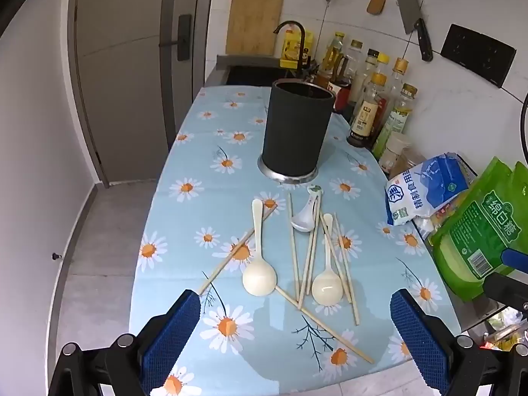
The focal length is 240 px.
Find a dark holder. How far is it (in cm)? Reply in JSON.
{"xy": [296, 128], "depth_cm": 35.0}
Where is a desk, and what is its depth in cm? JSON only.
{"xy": [174, 215], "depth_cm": 33.2}
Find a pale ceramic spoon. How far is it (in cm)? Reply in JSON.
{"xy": [304, 220], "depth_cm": 37.0}
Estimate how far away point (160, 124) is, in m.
1.215
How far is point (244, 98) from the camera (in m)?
0.668
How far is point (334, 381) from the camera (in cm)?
22.7
